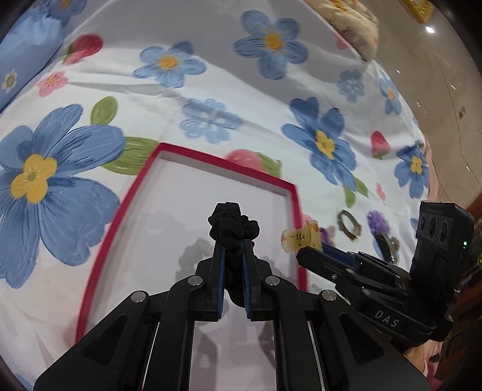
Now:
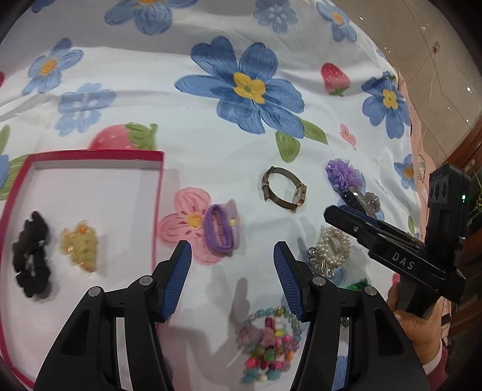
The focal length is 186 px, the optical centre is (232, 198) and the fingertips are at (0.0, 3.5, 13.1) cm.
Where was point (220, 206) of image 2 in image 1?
[325, 229]
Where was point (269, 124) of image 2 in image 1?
[337, 178]
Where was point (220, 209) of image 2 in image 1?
[325, 231]
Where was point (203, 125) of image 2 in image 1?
[304, 170]
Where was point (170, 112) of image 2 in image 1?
[283, 153]
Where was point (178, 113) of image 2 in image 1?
[288, 156]
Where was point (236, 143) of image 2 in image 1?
[323, 188]
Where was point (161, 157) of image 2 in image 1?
[293, 188]
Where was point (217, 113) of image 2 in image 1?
[310, 163]
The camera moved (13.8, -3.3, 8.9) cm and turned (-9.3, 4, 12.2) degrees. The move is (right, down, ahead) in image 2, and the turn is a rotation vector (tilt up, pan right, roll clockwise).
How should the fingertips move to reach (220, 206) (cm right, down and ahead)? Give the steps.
In image 1: (325, 229)
Lens distortion: too large to triangulate
Estimated depth ≈ 18.3 cm
Right of the camera = (x − centre x) × depth / focal length = (220 − 232) × 18.3 / 186 = -1.2 cm
Down from the camera = (y − centre y) × depth / focal length = (206 − 198) × 18.3 / 186 = 0.8 cm
Offset = (right, down, depth) − fingertips = (-1.2, 0.8, 18.3) − (0.0, 3.5, 13.1) = (-1.2, -2.7, 5.2) cm
Between the fingers? no
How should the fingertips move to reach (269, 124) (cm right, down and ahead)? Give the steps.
In image 1: (337, 178)
Lens distortion: too large to triangulate
Estimated depth ≈ 30.4 cm
Right of the camera ≈ 6.4 cm
Down from the camera ≈ -12.9 cm
Offset = (right, down, depth) − fingertips = (6.4, -12.9, 30.4) − (0.0, 3.5, 13.1) = (6.4, -16.4, 17.3) cm
Between the fingers? no
